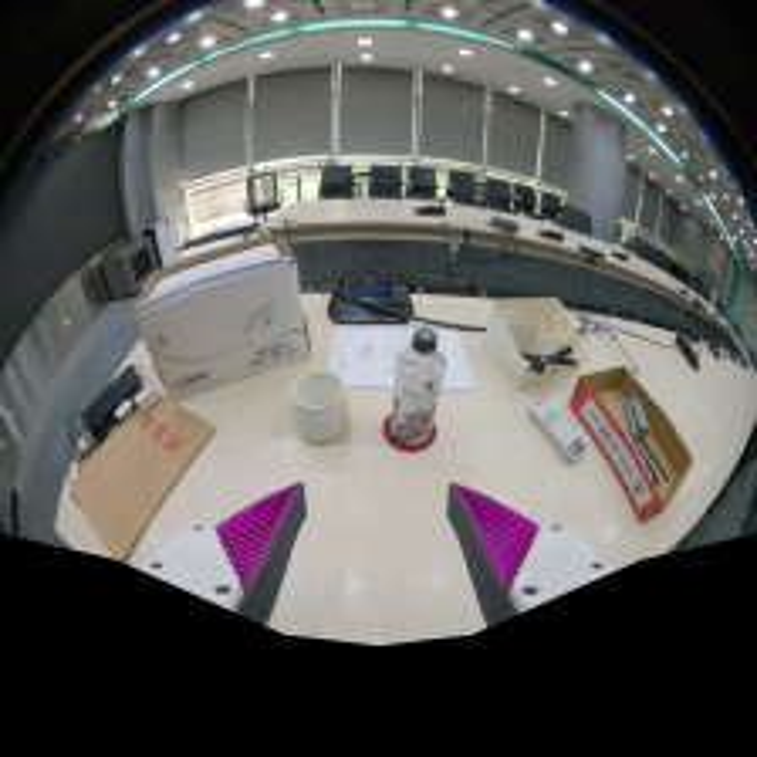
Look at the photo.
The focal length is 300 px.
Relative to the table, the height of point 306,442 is 0.0 in.
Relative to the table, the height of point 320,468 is 0.0 in.
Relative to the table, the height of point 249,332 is 4.3 in.
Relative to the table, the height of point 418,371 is 6.2 in.
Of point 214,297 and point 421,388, point 421,388 is lower.
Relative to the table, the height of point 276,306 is 5.8 in.
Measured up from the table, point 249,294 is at 7.3 in.
